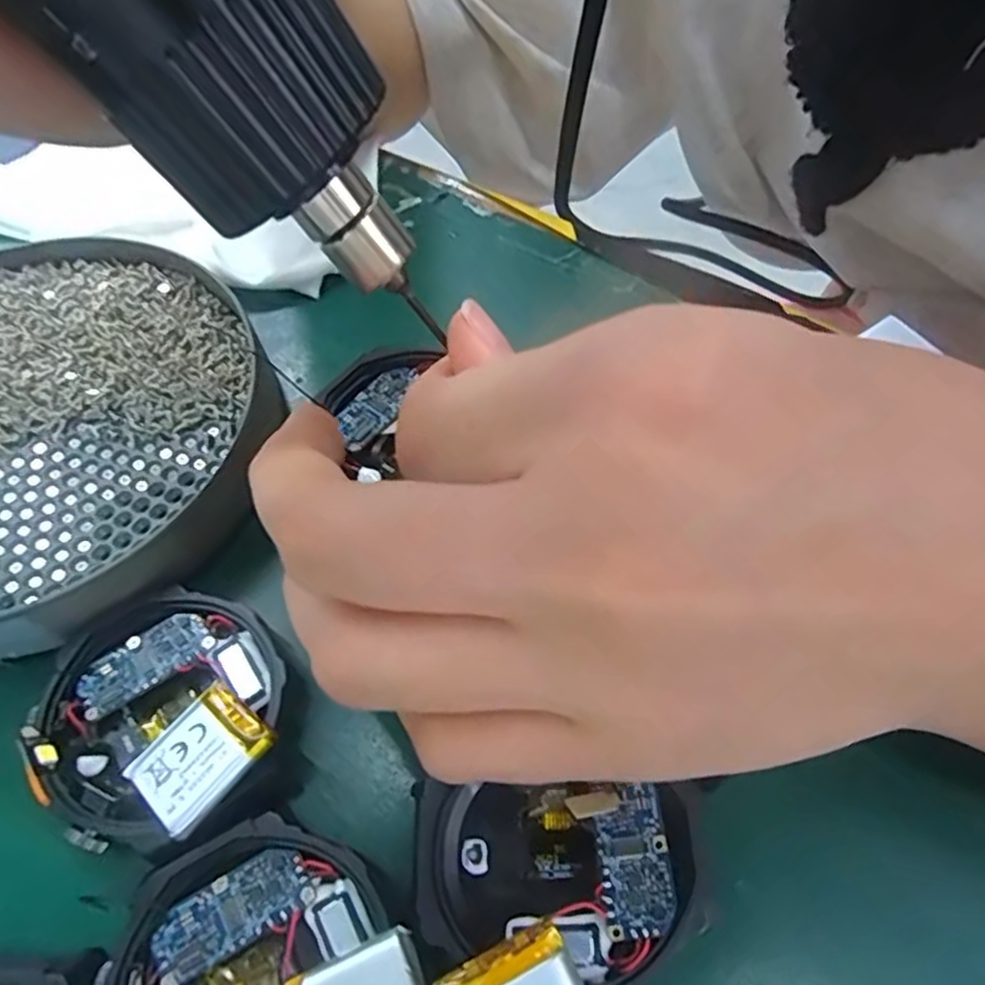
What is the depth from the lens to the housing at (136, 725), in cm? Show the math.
Edges: (160, 595), (160, 861)
True span parallel to the image plane ~ 5.2 cm
Span in the image = 861 - 595 = 266 px
Focal length ~ 660 px
Depth = focal length * true span / span in the image = 660 * 5.2 / 266 = 12.9 cm
